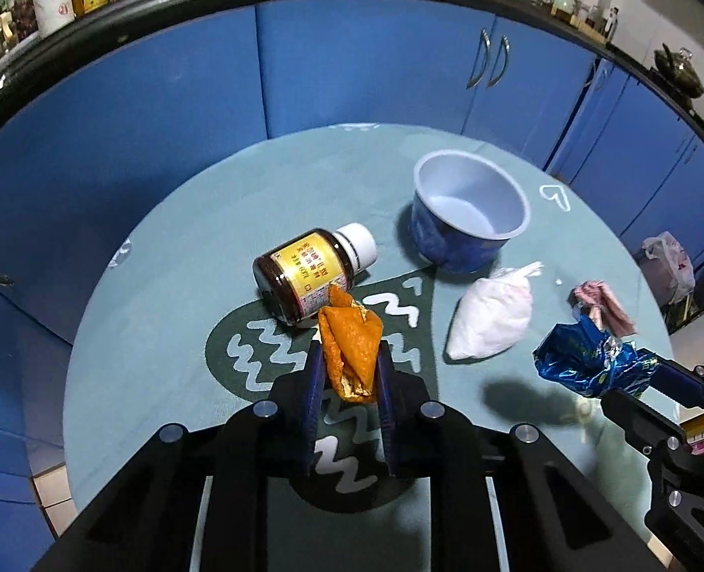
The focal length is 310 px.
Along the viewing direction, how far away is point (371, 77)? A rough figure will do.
12in

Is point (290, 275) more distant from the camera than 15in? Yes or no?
no

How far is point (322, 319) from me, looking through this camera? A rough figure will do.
5in

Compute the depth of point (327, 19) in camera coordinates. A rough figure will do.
8in

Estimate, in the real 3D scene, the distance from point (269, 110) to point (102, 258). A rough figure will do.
9in

